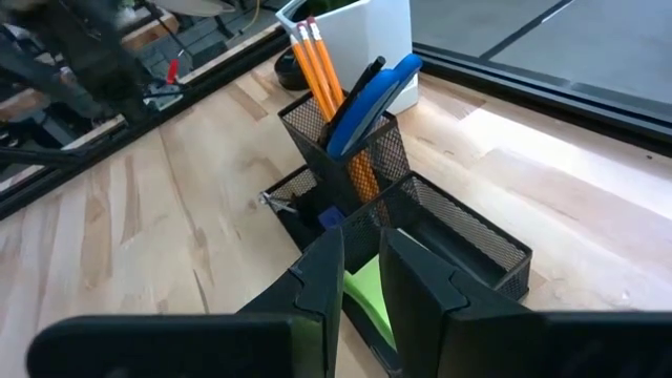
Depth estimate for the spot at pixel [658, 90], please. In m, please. The spot at pixel [658, 90] sits about 1.356 meters away.
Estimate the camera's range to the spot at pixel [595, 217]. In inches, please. Estimated at 9.4 inches.
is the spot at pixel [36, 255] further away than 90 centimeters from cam No
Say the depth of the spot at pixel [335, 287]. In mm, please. It's roughly 69 millimeters from the lens.
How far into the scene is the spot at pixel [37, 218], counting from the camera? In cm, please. Somewhere near 53.9 centimeters.
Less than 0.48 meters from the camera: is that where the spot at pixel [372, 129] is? Yes
